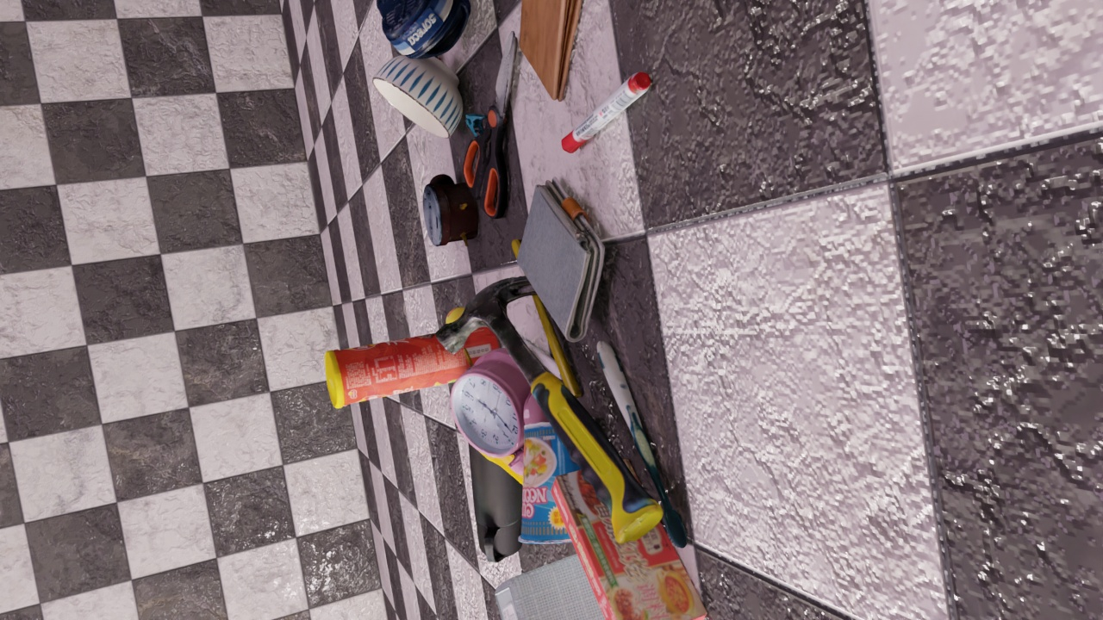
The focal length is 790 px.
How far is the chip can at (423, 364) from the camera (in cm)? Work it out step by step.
Edges: (325, 383), (499, 343)
True size across the view ≈ 22.5 cm
Size in the image = √((499 − 325)² + (383 − 343)²) = 179 px
Distance = focal length × true size / size in the image = 790 × 22.5 / 179 = 99.3 cm
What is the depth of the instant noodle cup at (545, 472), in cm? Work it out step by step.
Edges: (549, 422), (543, 544)
True size across the view ≈ 11.7 cm
Size in the image = √((549 − 543)² + (544 − 422)²) = 122 px
Distance = focal length × true size / size in the image = 790 × 11.7 / 122 = 75.8 cm
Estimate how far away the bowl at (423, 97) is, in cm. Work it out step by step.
Edges: (385, 63), (460, 121)
True size across the view ≈ 11.8 cm
Size in the image = √((460 − 385)² + (121 − 63)²) = 95 px
Distance = focal length × true size / size in the image = 790 × 11.8 / 95 = 98.1 cm
